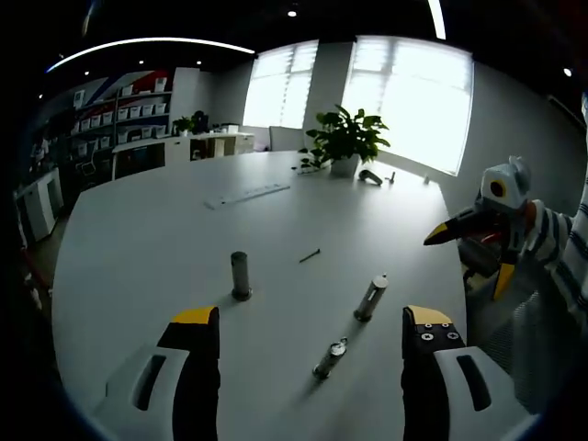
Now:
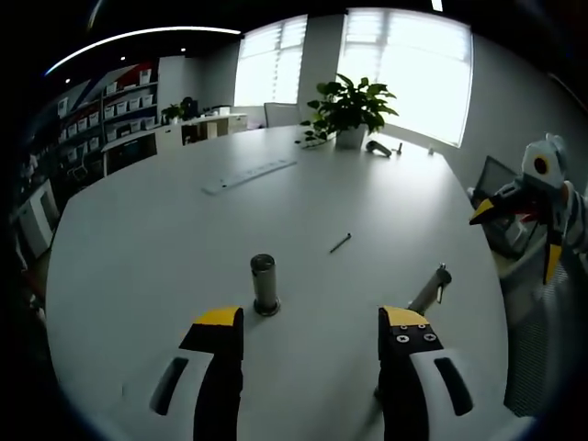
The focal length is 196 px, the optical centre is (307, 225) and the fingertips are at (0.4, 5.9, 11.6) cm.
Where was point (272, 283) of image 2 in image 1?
[245, 273]
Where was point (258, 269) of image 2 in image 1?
[235, 260]
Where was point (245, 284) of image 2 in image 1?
[229, 277]
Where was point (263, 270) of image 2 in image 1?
[238, 262]
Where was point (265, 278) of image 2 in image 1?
[240, 268]
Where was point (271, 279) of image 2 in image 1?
[244, 270]
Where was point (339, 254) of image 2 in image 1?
[308, 264]
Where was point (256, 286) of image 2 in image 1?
[234, 274]
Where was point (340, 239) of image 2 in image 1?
[310, 252]
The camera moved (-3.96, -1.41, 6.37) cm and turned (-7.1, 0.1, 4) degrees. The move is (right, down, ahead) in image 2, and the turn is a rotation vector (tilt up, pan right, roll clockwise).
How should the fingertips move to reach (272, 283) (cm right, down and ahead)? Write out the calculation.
In image 1: (245, 273)
Lens distortion: small
Without the rotation = (245, 273) rotated by (7.1, -0.1, -4) degrees = (249, 252)
Shift in y = 252 − 283 = -31 px
Pixels from centre = 252 − 225 = 27 px
Depth = (focal length × move down − pixels from centre × move ahead) / shift = (196 × (-1.41) − 27 × 6.37) / (-31) = (-276.36 − 171.99) / (-31) = -448.35 / (-31) = 14.5 cm
Right of the camera ≈ -2.7 cm
Down from the camera ≈ 4.5 cm
From the fingertips = (right, down, depth) − fingertips = (-2.7, 4.5, 14.5) − (0.4, 5.9, 11.6) = (-3.1, -1.4, 2.9) cm
Between the fingers? no
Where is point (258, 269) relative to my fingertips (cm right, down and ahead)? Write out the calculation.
In image 1: (235, 260)
Lens distortion: too large to triangulate
Estimated depth ≈ 14.0 cm
Right of the camera ≈ -3.7 cm
Down from the camera ≈ 3.3 cm
From the fingertips = (right, down, depth) − fingertips = (-3.7, 3.3, 14.0) − (0.4, 5.9, 11.6) = (-4.1, -2.6, 2.4) cm
Between the fingers? no
